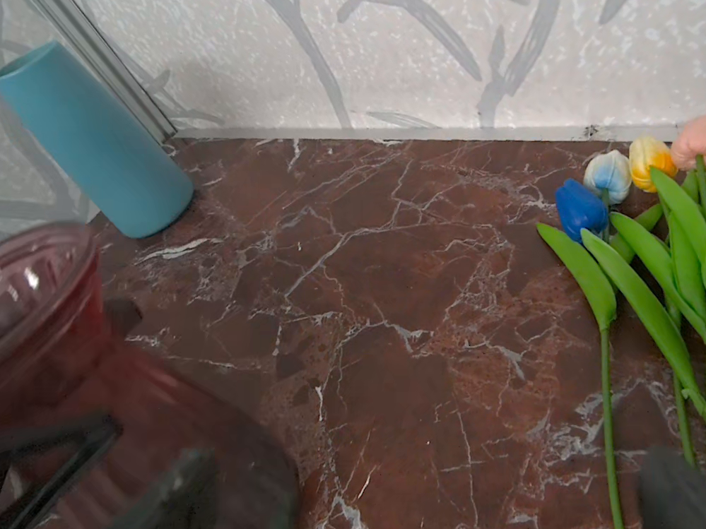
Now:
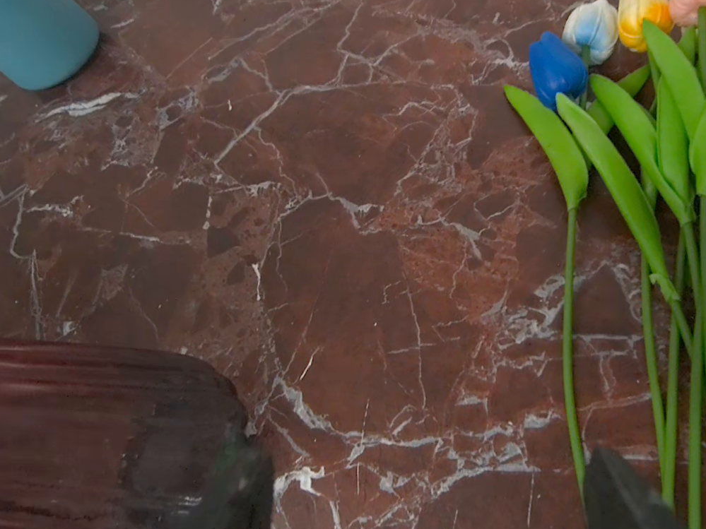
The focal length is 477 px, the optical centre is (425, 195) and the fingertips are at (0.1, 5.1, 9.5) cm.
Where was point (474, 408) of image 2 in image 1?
[525, 526]
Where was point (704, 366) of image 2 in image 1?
out of view
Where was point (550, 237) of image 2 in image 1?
[586, 357]
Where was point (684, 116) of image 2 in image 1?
[694, 245]
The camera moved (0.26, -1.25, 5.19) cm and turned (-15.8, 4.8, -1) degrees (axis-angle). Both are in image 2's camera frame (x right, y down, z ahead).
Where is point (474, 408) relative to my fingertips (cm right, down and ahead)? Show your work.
Same point in image 1: (525, 526)
Lens distortion: small, but non-square pixels can throw off triangulation
Depth by eye ≈ 26.0 cm
Right of the camera ≈ 2.7 cm
Down from the camera ≈ 10.8 cm
Offset = (right, down, depth) − fingertips = (2.7, 10.8, 26.0) − (0.1, 5.1, 9.5) = (2.6, 5.7, 16.5) cm
Is that point where the fingertips would close? no
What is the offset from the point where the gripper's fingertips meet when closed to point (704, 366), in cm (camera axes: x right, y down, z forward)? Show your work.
Same point in image 1: out of view, so can't triangulate
Depth by eye ≈ 23.1 cm
Right of the camera ≈ 13.5 cm
Down from the camera ≈ 7.7 cm
Offset = (right, down, depth) − fingertips = (13.5, 7.7, 23.1) − (0.1, 5.1, 9.5) = (13.4, 2.6, 13.6) cm
Is that point where the fingertips would close? no
